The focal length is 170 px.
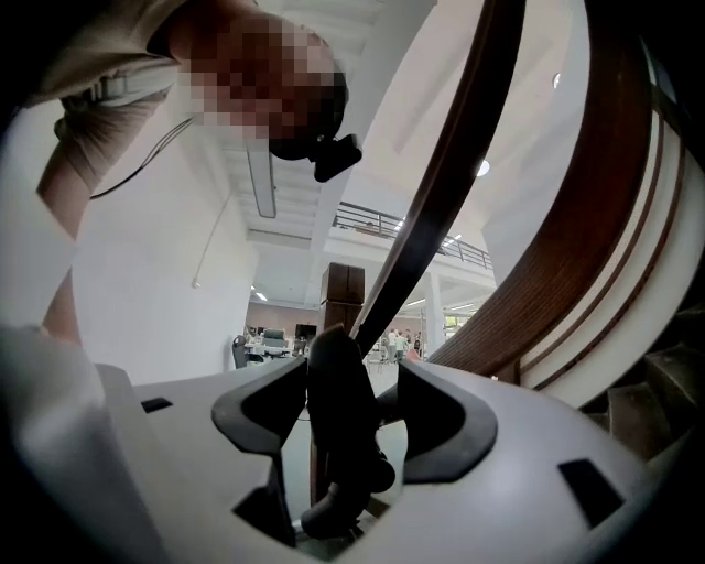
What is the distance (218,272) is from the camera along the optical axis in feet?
5.974

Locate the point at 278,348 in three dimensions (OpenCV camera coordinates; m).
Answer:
(-2.212, 2.094, 4.489)

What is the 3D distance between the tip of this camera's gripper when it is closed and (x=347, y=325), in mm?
470

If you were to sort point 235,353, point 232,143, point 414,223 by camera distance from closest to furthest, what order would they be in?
point 414,223 → point 232,143 → point 235,353

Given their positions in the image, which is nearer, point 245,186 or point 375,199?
point 245,186

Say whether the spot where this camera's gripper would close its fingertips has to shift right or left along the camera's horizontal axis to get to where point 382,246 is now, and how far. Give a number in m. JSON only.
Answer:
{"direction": "right", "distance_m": 0.597}

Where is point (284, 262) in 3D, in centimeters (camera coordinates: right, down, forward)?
(-155.1, -35.5, 363.7)

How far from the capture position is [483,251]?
443.2 centimetres

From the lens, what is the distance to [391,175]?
139.88 inches

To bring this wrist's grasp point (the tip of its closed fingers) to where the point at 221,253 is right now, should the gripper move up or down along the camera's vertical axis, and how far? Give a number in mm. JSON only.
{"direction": "up", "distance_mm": 372}

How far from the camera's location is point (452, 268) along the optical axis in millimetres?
3747

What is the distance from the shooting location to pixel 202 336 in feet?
4.832

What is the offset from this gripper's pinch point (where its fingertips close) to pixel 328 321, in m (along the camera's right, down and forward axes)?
(-0.075, 0.094, 0.449)

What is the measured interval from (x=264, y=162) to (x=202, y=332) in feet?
6.222

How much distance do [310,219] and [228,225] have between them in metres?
1.167

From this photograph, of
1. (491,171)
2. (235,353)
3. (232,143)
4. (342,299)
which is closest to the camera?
(342,299)

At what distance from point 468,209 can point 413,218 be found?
18.862 ft

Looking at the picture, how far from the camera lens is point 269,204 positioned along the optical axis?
1575 mm

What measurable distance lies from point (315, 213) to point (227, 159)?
1324mm

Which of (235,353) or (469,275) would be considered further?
(469,275)

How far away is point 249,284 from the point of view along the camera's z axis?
10.555 feet

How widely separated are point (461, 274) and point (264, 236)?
4.502m

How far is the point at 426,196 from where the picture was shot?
0.613 ft

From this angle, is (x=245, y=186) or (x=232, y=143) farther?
(x=245, y=186)

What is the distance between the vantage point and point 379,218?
3.754 meters

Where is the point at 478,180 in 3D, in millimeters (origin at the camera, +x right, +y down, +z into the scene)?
(3417, -2666, 3488)

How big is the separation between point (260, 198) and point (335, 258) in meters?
1.846
